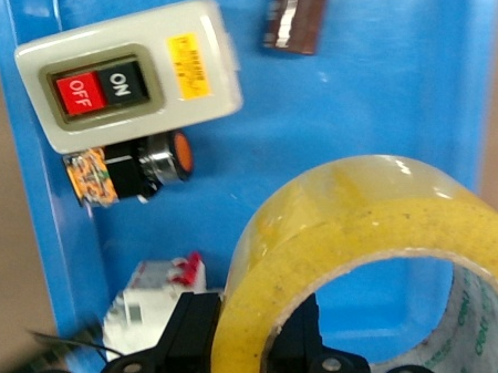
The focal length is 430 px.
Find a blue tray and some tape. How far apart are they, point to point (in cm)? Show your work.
Blue tray: at (395, 82), depth ~ 26.0 cm
Tape: at (355, 211), depth ~ 10.4 cm
Gap across the image ~ 8.3 cm
Depth gap = 26.0 - 10.4 = 15.6 cm
Straight-line distance = sqrt(gap across the image**2 + depth gap**2) = sqrt(8.3**2 + 15.6**2) = 17.7 cm
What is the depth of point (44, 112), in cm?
20.9
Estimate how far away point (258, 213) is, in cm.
14.4
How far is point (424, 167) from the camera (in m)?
0.127
